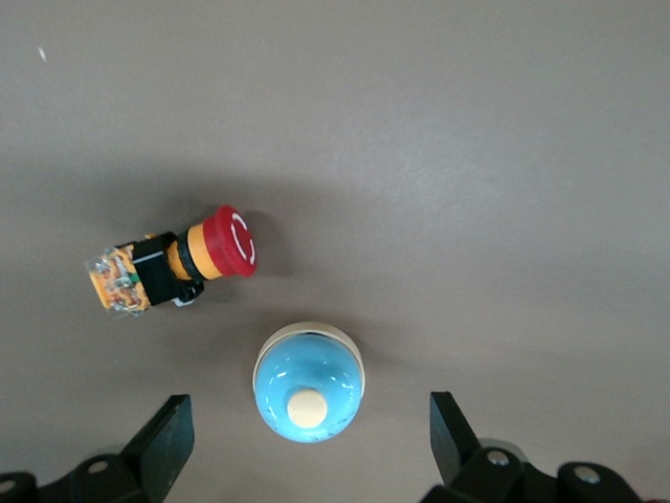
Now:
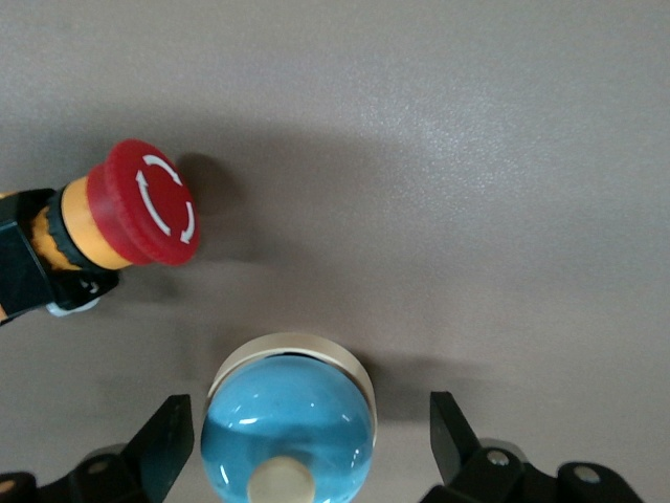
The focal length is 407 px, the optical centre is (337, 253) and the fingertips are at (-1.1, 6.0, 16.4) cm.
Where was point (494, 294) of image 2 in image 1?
[437, 298]
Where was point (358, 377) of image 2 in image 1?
[352, 349]
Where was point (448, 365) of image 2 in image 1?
[409, 343]
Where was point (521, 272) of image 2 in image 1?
[455, 284]
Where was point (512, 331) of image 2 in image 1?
[450, 322]
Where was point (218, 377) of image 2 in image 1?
[265, 348]
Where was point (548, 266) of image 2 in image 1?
[471, 280]
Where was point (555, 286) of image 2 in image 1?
[477, 293]
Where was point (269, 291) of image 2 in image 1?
[297, 294]
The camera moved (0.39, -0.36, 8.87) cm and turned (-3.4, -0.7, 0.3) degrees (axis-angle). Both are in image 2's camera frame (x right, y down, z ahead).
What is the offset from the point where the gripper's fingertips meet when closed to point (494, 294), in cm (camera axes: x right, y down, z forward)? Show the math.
Same point in image 1: (437, 298)
Lens distortion: small
Corrected for the turn = (437, 298) rotated by (3.4, 0.7, -0.3) degrees = (442, 273)
Shift in x = 442 - 494 = -52 px
Pixels from centre = 442 - 337 = 105 px
Depth = (focal length × move right - pixels from centre × move ahead) / shift = (407 × 0.39 - 105 × 8.87) / (-52) = (158.73 - 931.35) / (-52) = -772.62 / (-52) = 14.9 cm
Right of the camera = (x - centre x) × depth / focal length = (494 - 337) × 14.9 / 407 = 5.7 cm
Down from the camera = (y - centre y) × depth / focal length = (294 - 253) × 14.9 / 407 = 1.5 cm
From the fingertips = (right, down, depth) - fingertips = (5.7, 1.5, 14.9) - (-1.1, 6.0, 16.4) = (6.8, -4.5, -1.5) cm
Would the fingertips close on that exact spot? no
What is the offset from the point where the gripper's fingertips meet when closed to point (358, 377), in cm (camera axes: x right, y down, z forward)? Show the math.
Same point in image 1: (352, 349)
Lens distortion: small
Corrected for the turn = (352, 349) rotated by (3.4, 0.7, -0.3) degrees = (357, 324)
Shift in y = 324 - 377 = -53 px
Pixels from centre = 324 - 253 = 71 px
Depth = (focal length × move down - pixels from centre × move ahead) / shift = (407 × (-0.36) - 71 × 8.87) / (-53) = (-146.52 - 629.77) / (-53) = -776.29 / (-53) = 14.6 cm
Right of the camera = (x - centre x) × depth / focal length = (358 - 337) × 14.6 / 407 = 0.8 cm
Down from the camera = (y - centre y) × depth / focal length = (377 - 253) × 14.6 / 407 = 4.4 cm
From the fingertips = (right, down, depth) - fingertips = (0.8, 4.4, 14.6) - (-1.1, 6.0, 16.4) = (1.9, -1.6, -1.8) cm
Would the fingertips close on that exact spot? maybe
